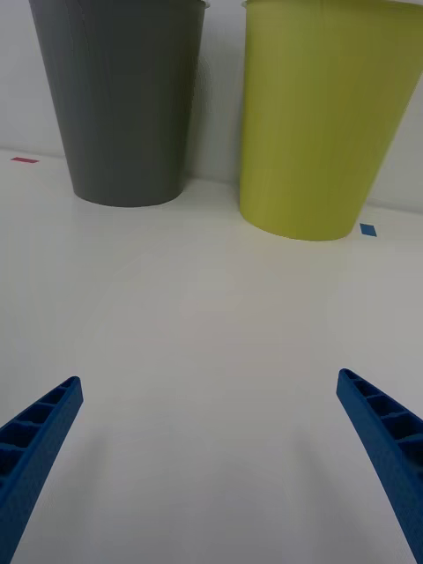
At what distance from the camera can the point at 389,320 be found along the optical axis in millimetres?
297

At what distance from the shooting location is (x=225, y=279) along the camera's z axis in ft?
1.08

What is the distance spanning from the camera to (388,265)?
381 millimetres

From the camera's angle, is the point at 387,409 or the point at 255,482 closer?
the point at 387,409

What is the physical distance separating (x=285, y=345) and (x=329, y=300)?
0.08 meters

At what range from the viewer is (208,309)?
0.29 m

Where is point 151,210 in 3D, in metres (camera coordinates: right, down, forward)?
(-0.078, -0.095, 0.454)

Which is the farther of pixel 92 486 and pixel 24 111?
pixel 24 111

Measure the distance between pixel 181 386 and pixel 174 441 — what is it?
0.04 m

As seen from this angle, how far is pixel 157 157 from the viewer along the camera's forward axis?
0.43 metres

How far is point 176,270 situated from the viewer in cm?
33.6

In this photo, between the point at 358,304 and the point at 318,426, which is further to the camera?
the point at 358,304

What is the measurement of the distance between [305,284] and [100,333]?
0.635 feet

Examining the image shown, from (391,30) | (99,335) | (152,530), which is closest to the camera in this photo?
(152,530)

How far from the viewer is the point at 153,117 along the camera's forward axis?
0.40 m

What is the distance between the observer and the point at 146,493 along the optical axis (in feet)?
0.54

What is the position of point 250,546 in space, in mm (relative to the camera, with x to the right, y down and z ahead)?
(18, 117, 151)

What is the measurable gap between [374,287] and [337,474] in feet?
0.69

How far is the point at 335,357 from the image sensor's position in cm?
25.4

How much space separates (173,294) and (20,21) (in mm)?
508

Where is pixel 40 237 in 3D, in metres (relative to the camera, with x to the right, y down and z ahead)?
(-0.180, -0.048, 0.366)

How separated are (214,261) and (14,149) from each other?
499mm

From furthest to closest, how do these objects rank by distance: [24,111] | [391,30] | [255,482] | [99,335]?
[24,111] → [391,30] → [99,335] → [255,482]
